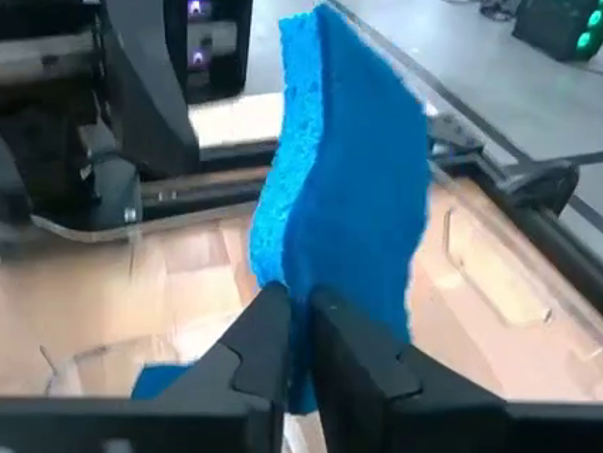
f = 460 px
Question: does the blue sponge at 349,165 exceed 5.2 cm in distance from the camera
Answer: Yep.

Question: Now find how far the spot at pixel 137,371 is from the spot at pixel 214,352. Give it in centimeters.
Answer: About 23.5 cm apart.

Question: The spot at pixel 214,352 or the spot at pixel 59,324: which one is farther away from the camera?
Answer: The spot at pixel 59,324, by depth.

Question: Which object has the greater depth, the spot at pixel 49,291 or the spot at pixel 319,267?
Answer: It would be the spot at pixel 49,291.

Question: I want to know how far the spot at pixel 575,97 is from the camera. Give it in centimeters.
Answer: Roughly 259.2 cm.

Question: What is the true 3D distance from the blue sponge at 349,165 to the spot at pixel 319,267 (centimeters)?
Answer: Around 2.6 cm.

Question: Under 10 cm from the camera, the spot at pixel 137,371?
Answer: Nope.

